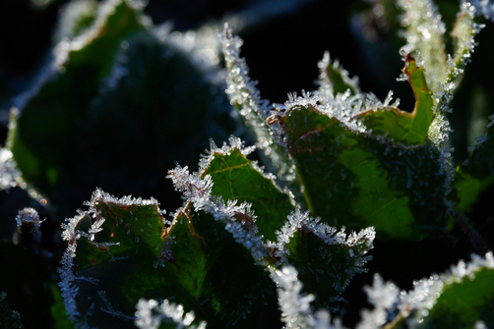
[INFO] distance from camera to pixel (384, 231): 9.9 centimetres
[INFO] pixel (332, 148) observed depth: 9.5 centimetres
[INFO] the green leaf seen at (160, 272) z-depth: 9.2 centimetres
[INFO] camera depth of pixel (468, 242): 9.8 centimetres
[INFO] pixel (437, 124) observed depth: 9.3 centimetres
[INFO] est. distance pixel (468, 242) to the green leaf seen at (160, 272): 3.8 centimetres
